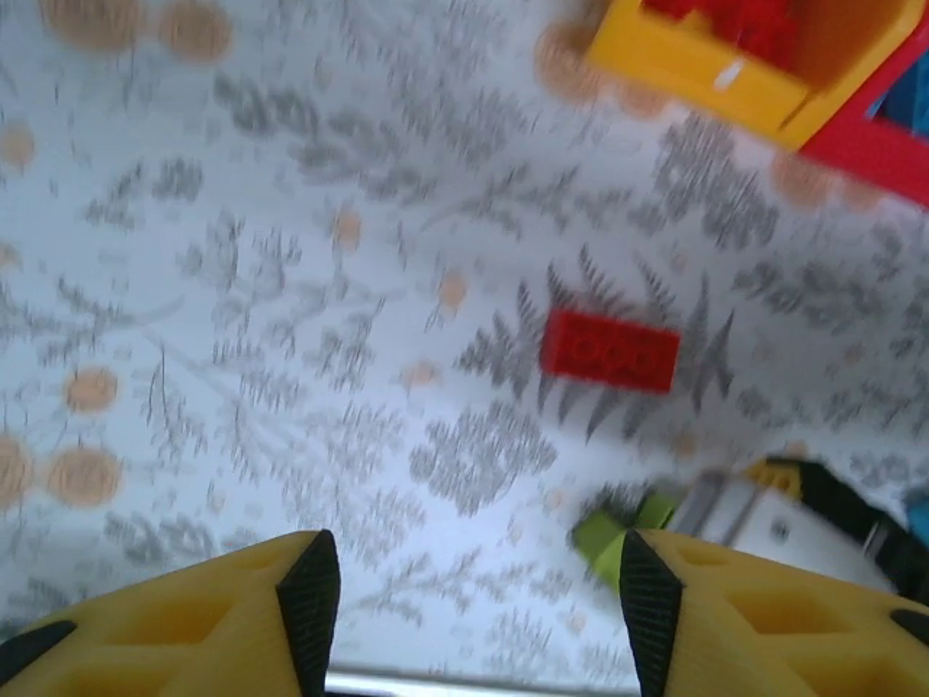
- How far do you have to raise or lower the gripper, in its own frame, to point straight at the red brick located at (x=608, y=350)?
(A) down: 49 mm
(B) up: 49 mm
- (A)
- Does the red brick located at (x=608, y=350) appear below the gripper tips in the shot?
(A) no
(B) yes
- (A)
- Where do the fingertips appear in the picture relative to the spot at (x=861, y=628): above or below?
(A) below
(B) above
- (B)
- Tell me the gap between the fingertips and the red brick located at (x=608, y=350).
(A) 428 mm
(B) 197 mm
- (B)
